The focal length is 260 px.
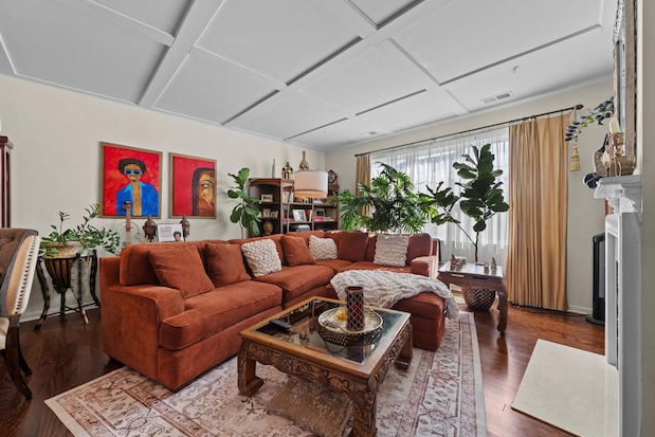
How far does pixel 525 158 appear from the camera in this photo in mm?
3312

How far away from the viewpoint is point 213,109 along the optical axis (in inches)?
140

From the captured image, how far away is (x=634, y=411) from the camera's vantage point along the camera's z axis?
1.14m

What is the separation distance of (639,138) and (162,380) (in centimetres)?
283

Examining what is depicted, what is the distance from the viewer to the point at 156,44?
2.21 metres

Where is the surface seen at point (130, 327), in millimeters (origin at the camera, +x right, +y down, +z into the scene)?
(-1327, 735, 1754)

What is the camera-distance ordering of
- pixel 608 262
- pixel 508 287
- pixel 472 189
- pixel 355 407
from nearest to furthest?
1. pixel 355 407
2. pixel 608 262
3. pixel 472 189
4. pixel 508 287

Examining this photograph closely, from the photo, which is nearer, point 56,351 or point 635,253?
point 635,253

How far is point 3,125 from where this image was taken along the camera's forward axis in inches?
103

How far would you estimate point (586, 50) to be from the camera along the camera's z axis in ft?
7.73

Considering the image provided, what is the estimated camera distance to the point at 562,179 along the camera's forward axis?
307 centimetres

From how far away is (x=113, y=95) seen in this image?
122 inches

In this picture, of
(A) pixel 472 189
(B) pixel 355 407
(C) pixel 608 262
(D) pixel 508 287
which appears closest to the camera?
(B) pixel 355 407

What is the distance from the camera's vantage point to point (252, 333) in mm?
1492

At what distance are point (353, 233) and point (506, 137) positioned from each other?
246 centimetres

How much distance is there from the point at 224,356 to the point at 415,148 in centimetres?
409

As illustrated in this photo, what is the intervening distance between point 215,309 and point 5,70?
10.5 feet

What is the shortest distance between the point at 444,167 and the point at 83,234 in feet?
15.8

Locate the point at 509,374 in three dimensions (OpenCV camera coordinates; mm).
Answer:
(1270, 1086, 1832)

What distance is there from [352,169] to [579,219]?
3.53 m

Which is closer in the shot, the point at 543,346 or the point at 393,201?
the point at 543,346

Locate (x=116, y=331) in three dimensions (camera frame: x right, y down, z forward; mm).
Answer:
(-1497, 805, 1849)

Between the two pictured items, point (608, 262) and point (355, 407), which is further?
point (608, 262)
